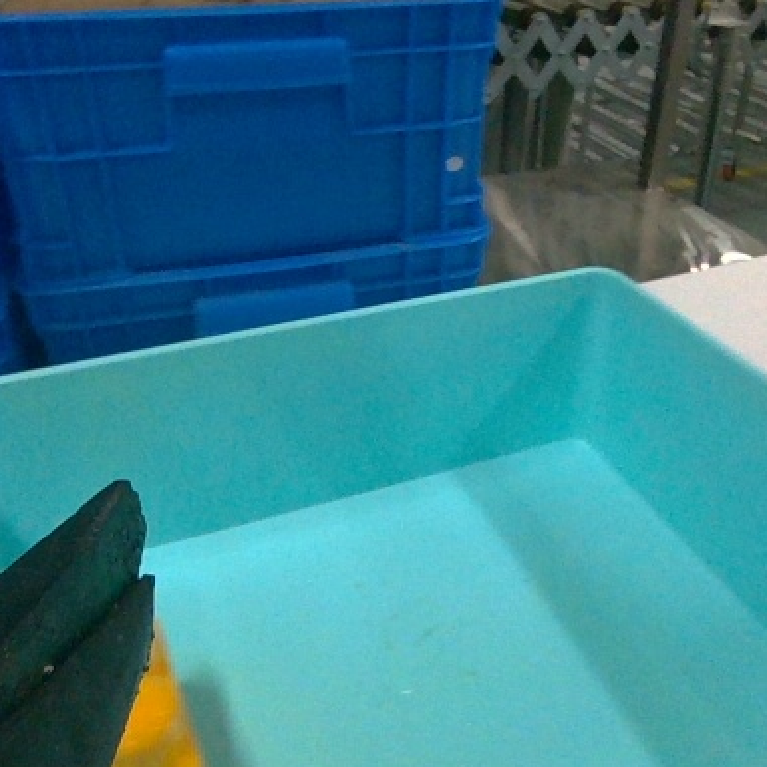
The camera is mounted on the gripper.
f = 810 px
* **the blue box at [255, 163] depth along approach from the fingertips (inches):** 16
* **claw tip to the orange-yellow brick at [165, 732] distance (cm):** 18
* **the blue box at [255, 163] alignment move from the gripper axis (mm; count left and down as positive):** 102, 94
